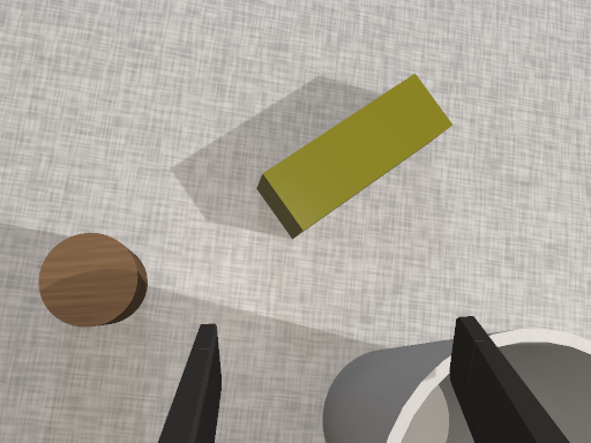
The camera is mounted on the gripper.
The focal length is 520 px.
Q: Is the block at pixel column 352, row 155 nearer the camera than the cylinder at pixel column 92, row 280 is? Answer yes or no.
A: no
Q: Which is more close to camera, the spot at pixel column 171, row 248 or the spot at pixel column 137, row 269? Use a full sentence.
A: The spot at pixel column 171, row 248 and the spot at pixel column 137, row 269 differ in depth, and the closer of them is the spot at pixel column 137, row 269.
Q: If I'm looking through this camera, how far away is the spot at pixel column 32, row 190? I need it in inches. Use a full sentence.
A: The depth at the spot at pixel column 32, row 190 is 8 inches.
